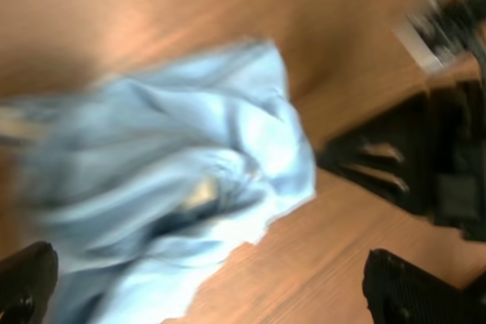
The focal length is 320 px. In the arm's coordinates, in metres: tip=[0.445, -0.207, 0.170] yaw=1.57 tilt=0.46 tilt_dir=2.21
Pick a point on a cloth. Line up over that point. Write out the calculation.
Cloth: pixel (165, 165)
Going straight down, the gripper lands at: (133, 155)
Gap right in the picture ≈ 0.023 m
Gap up in the picture ≈ -0.008 m
Picture right, in the arm's axes = (cos(yaw), sin(yaw)) = (cos(1.57), sin(1.57)) = (0.001, 1.000)
Picture up, in the arm's axes = (-sin(yaw), cos(yaw)) = (-1.000, 0.001)
Move = gap right × picture right + gap up × picture up = 0.023 × (0.001, 1.000) + (-0.008) × (-1.000, 0.001) = (0.008, 0.023) m
Goal = tip + move = (0.445, -0.207) + (0.008, 0.023) = (0.453, -0.184) m
Length of the move = √(0.008² + 0.023²) = 0.024 m
Lined up to begin with (within 0.02 m)? 0.024 ≥ 0.02, so no
